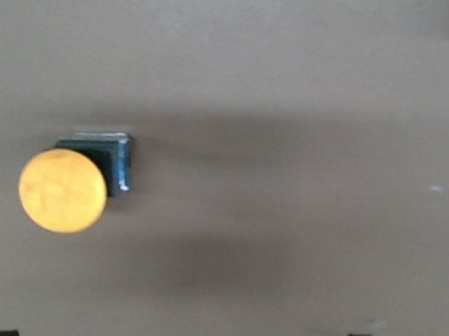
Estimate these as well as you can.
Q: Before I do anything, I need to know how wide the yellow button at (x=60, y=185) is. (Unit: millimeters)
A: 40 millimeters.
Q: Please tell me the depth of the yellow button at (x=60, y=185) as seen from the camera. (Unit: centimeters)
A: 25 centimeters.
